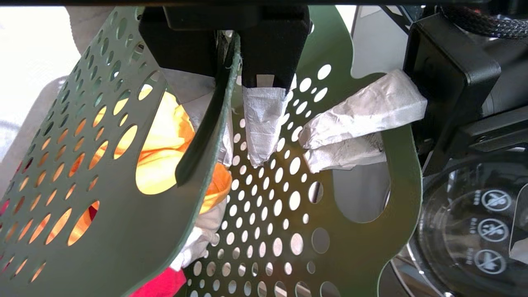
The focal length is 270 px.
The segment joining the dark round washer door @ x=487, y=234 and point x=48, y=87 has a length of 109 centimeters.
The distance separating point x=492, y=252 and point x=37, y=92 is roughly 112 centimeters.
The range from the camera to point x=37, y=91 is 52 centimeters.
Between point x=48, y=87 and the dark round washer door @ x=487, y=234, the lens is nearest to point x=48, y=87.
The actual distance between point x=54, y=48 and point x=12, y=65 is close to 8 centimeters.
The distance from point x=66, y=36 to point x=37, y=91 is 13 centimeters.
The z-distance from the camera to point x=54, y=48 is 54 centimeters.
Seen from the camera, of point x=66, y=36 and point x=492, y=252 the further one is point x=492, y=252.
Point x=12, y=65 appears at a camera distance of 51 centimeters.
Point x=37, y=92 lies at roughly 52 centimeters from the camera.
